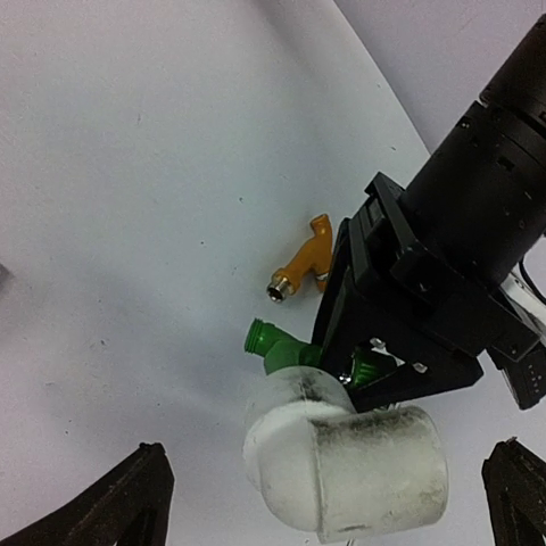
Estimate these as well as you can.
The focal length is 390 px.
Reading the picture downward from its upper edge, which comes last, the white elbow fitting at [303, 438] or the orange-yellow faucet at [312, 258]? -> the white elbow fitting
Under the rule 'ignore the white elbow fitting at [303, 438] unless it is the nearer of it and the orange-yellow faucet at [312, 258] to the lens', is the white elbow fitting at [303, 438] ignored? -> no
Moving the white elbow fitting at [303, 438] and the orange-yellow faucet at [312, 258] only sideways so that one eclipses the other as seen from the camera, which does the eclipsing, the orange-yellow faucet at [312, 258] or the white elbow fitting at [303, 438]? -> the white elbow fitting
